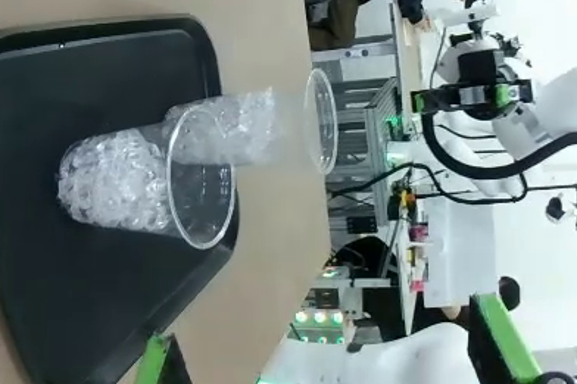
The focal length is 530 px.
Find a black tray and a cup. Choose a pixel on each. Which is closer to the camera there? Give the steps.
Black tray: at (83, 292), depth ≈ 36.7 cm
Cup: at (125, 178), depth ≈ 31.7 cm
Depths: 31.7 < 36.7
Closer: cup
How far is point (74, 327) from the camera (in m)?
0.356
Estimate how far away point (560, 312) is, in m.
3.937
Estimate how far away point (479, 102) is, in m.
0.611
